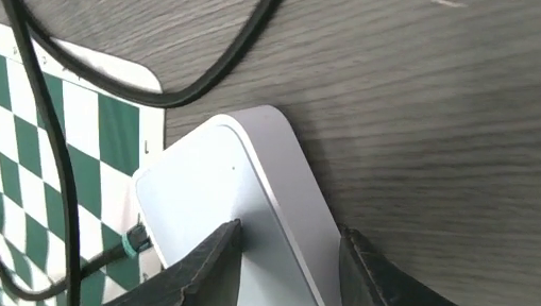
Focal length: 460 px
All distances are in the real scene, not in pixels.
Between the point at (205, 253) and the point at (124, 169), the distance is fourteen centimetres.
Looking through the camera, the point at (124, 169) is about twenty-four centimetres away.
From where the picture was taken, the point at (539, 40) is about eleven centimetres away.
